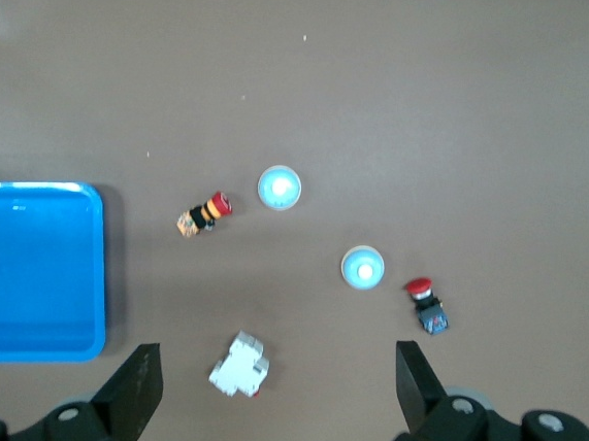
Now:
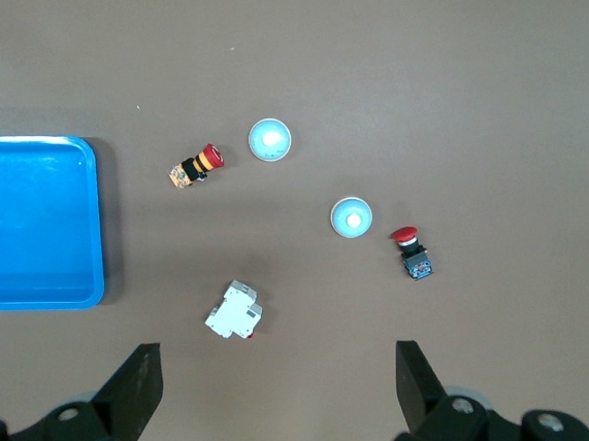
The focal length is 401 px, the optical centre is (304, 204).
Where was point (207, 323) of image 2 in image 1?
[211, 378]
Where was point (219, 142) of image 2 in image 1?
[228, 190]
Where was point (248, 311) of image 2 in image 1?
[254, 366]
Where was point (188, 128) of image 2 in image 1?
[197, 175]
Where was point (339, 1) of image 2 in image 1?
[350, 51]
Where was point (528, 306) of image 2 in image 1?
[553, 364]
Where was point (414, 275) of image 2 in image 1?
[429, 330]
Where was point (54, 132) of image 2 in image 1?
[63, 178]
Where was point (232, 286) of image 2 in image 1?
[238, 339]
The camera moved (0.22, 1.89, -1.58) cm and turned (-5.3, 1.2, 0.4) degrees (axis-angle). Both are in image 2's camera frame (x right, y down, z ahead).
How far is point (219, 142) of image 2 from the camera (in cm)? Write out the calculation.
Match in image 1: (228, 190)
Lens distortion: small
Corrected for the turn = (228, 190) rotated by (5.3, -1.2, -0.4) degrees = (218, 153)
Shift in y = 153 − 142 = 11 px
Pixels from centre = 153 − 204 = -51 px
Depth = (focal length × move down − pixels from centre × move ahead) / shift = (401 × 1.89 − (-51) × (-1.58)) / 11 = (757.89 − 80.58) / 11 = 677.31 / 11 = 61.6 cm
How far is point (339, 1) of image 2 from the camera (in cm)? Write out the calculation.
Match in image 1: (350, 51)
Lens distortion: small
Corrected for the turn = (350, 51) rotated by (5.3, -1.2, -0.4) degrees = (342, 7)
Shift in y = 7 − 1 = 6 px, too small to triangulate
Depth ≈ 58.6 cm
